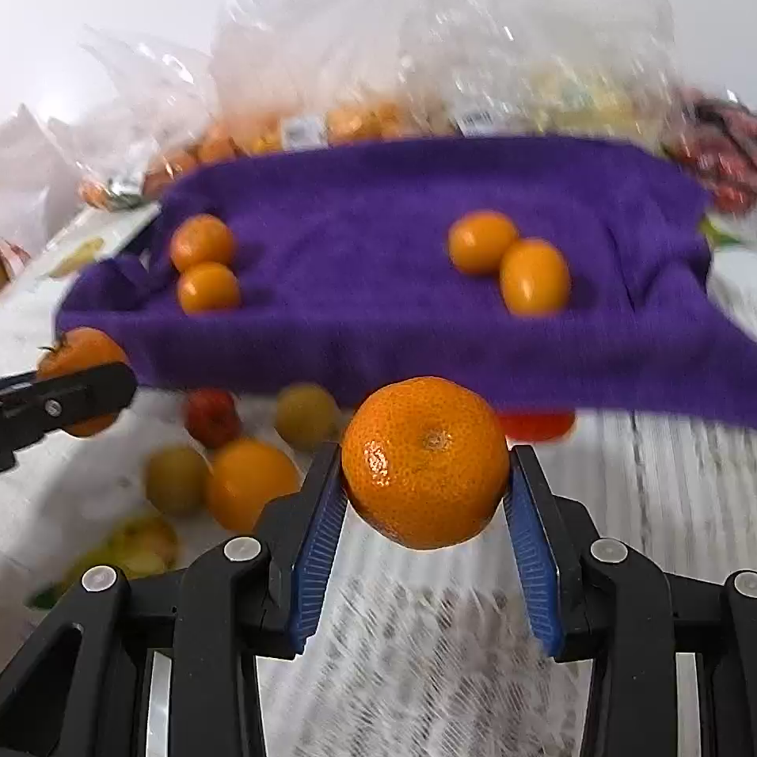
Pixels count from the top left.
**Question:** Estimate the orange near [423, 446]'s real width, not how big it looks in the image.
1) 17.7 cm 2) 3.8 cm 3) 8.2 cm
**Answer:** 2

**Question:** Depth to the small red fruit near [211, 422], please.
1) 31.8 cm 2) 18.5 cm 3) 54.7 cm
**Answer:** 2

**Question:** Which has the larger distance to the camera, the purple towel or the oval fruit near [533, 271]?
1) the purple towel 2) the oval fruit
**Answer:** 1

